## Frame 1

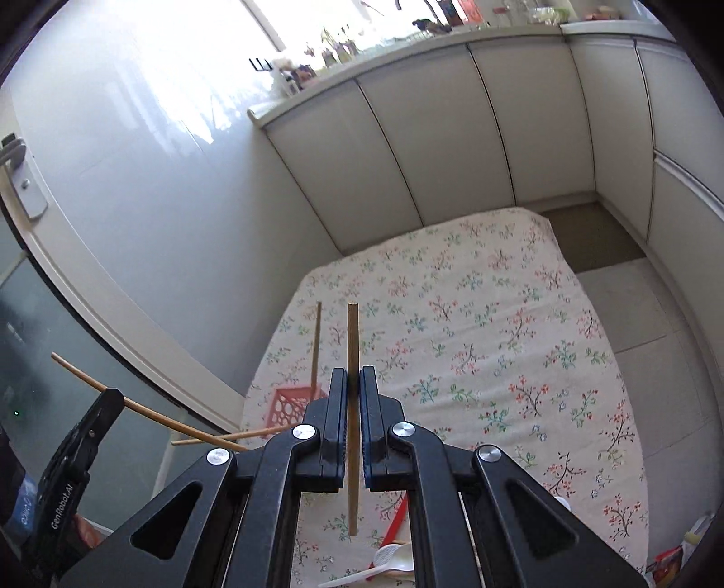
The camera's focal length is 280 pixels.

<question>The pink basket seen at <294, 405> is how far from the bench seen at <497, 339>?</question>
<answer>31 cm</answer>
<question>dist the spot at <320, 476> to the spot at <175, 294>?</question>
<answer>59 cm</answer>
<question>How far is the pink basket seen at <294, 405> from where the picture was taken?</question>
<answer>38 cm</answer>
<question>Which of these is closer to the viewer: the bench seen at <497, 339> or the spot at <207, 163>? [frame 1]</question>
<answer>The bench seen at <497, 339></answer>
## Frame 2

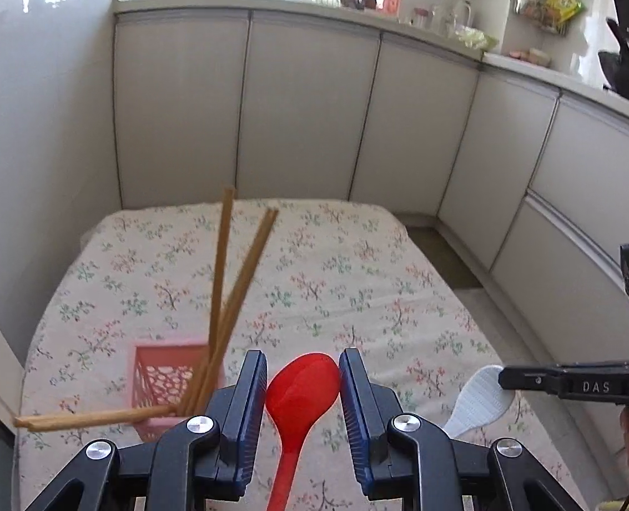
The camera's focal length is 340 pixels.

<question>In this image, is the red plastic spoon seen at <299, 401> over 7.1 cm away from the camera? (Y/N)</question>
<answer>Y</answer>
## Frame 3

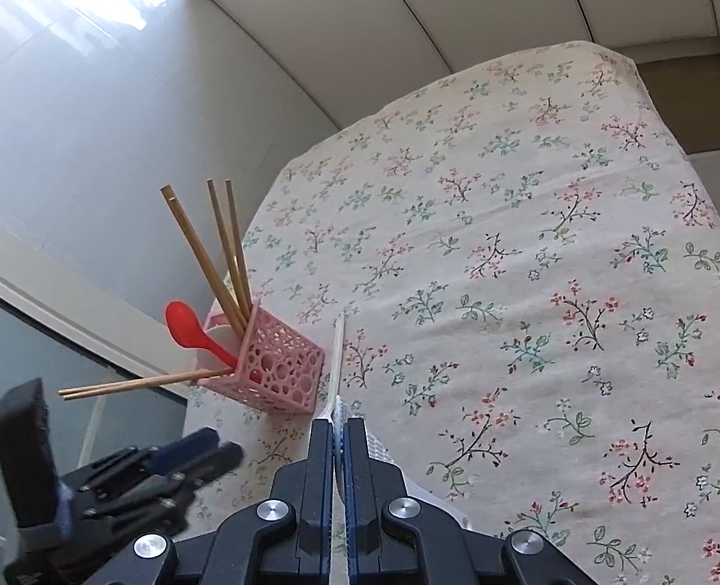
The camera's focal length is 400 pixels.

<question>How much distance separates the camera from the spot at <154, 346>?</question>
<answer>47 cm</answer>
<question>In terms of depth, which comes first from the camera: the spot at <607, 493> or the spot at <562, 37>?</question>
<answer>The spot at <607, 493></answer>
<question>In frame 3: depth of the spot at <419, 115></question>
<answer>53 cm</answer>
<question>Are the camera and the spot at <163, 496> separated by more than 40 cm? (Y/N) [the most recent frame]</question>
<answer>N</answer>
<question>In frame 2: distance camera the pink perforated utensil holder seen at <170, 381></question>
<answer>28 cm</answer>
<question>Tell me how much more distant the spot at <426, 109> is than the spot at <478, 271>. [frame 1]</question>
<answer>27 cm</answer>
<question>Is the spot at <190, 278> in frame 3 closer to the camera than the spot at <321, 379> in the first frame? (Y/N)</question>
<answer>N</answer>
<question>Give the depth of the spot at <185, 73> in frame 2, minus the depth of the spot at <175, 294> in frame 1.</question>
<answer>33 cm</answer>
